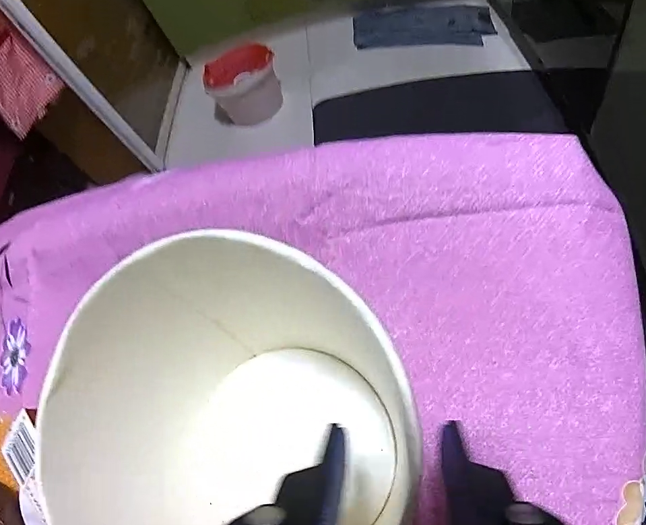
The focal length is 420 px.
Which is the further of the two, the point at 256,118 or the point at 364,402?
the point at 256,118

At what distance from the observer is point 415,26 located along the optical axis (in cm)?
138.1

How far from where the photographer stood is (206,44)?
1.537 metres

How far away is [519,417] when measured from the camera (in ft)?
0.465

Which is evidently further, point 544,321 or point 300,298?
point 544,321

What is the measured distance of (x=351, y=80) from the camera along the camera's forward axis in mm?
1322

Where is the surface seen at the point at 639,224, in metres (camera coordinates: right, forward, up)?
(0.697, 0.735, 0.119)

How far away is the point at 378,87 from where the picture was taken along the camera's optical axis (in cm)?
126.9

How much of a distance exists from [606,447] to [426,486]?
0.078 meters

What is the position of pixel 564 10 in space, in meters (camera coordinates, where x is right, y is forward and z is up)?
(0.581, 0.811, 0.706)

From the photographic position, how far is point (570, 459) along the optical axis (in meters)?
0.130

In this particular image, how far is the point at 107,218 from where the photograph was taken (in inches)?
9.38

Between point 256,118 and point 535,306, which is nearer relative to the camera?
point 535,306

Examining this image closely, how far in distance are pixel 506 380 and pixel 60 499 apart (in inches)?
6.72

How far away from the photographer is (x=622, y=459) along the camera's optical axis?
0.122 m

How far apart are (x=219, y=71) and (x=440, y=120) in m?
0.735

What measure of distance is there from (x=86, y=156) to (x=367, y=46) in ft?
3.482

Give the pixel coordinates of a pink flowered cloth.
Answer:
(457, 269)
